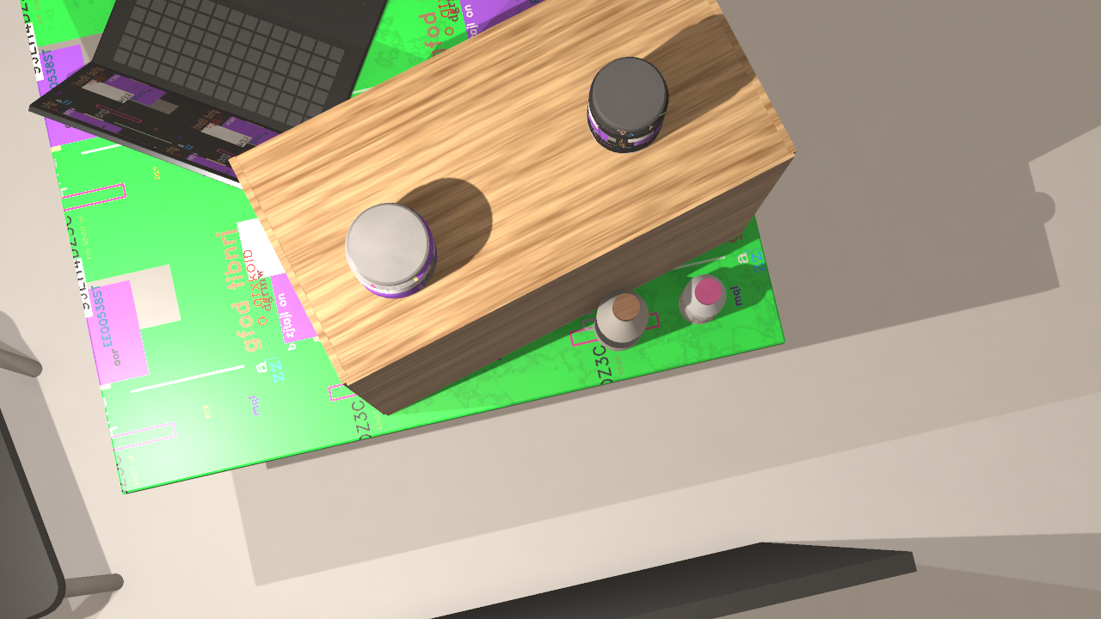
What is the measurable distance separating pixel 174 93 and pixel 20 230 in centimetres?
103.6

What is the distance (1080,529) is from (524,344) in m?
1.341

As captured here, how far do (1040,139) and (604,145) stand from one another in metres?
1.708

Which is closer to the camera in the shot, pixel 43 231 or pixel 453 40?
pixel 453 40

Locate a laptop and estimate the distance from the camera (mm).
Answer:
[214, 75], 2560 mm

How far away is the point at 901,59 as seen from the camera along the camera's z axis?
353.0 cm

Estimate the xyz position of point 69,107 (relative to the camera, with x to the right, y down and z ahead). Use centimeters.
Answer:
(-55.8, -23.4, 241.3)

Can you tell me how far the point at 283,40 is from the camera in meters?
2.566

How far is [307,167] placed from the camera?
201.2 centimetres

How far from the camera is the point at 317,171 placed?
2.012 meters

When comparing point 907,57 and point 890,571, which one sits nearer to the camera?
point 890,571

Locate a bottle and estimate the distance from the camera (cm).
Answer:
(620,320), 232.7 cm

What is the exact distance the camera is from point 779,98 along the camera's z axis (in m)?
3.522

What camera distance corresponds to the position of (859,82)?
352.5 cm

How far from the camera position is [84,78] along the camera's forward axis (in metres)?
2.506

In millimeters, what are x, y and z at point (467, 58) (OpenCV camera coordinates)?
(-81, -244, 2025)

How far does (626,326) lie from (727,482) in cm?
113.7

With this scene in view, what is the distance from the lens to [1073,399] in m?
3.471

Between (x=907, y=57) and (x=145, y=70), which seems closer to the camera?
(x=145, y=70)
